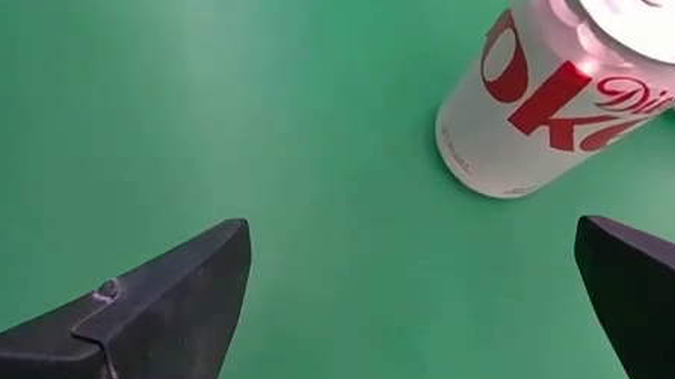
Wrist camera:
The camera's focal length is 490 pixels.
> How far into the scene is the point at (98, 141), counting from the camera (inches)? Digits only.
9.4
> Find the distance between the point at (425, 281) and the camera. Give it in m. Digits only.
0.228
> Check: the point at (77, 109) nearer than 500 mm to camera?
Yes.
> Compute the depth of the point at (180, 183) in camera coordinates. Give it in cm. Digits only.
23.4
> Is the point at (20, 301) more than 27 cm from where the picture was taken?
No.
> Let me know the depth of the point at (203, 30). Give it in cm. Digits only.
26.1
